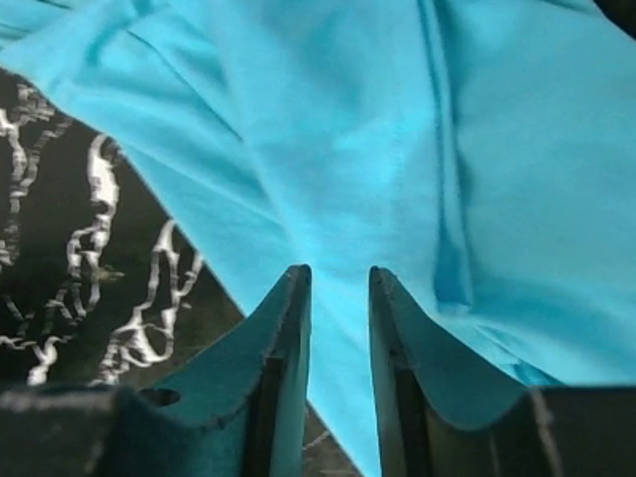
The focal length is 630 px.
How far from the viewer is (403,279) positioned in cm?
20.0

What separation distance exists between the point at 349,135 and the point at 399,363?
0.406ft

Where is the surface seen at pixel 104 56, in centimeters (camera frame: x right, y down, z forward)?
(-9.1, -7.8, 26.4)

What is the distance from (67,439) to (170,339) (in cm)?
26.0

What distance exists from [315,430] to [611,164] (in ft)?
0.506

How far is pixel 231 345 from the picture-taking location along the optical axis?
0.321 feet

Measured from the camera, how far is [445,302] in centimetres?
20.0

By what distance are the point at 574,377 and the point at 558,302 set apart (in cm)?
2.5

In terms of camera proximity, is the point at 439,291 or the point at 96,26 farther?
the point at 96,26

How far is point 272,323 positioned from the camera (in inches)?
4.25

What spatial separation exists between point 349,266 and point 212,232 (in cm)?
7.6

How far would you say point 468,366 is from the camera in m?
0.088

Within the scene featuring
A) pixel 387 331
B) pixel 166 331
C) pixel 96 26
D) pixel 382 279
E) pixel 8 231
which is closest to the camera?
pixel 387 331

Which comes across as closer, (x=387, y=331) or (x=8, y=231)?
(x=387, y=331)

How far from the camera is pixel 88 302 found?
306mm

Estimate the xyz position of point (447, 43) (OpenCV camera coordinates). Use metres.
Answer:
(0.041, -0.061, 0.191)

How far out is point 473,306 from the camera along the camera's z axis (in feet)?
0.652

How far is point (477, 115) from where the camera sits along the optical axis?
189 millimetres

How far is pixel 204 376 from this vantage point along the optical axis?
0.281 feet

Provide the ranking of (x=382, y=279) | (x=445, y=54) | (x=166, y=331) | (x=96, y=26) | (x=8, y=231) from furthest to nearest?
(x=8, y=231) → (x=166, y=331) → (x=96, y=26) → (x=445, y=54) → (x=382, y=279)

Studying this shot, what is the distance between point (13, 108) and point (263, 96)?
173 mm

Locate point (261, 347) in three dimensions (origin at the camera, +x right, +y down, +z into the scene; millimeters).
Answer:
(-9, 17, 97)

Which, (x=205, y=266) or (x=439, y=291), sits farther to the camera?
(x=205, y=266)
